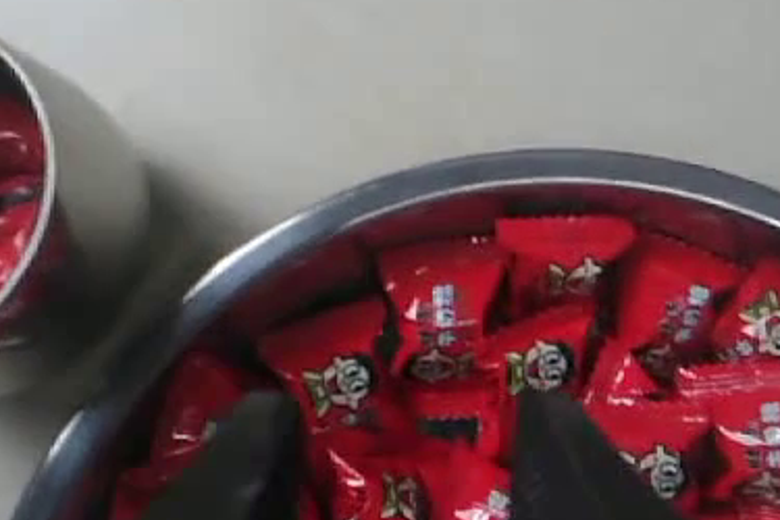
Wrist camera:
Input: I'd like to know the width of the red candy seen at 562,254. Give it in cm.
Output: Around 1.8 centimeters, I'd say.
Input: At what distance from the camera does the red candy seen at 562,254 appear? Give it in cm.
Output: That's 21.6 centimeters.
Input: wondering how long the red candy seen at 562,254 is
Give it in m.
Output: I'd put the red candy seen at 562,254 at 0.027 meters.
